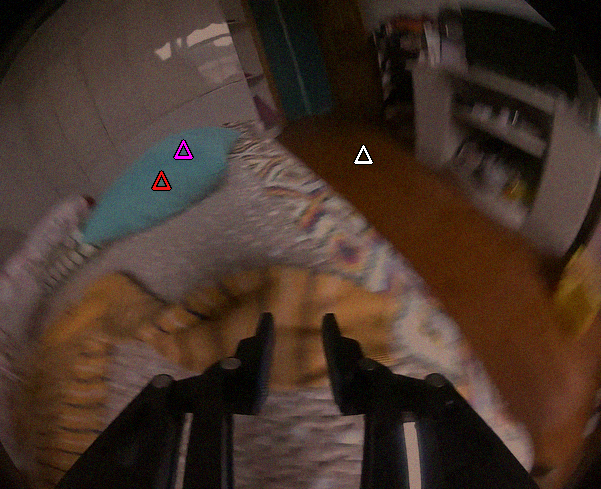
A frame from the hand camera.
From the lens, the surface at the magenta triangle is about 342 millimetres away.
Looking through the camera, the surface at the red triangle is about 334 millimetres away.
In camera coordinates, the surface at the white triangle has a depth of 1545 millimetres.
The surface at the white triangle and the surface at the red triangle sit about 1556 millimetres from each other.
